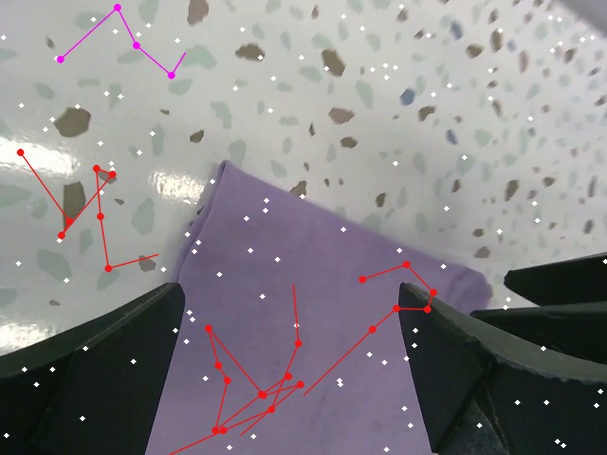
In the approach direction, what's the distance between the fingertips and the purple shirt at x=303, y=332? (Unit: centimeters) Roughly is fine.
4
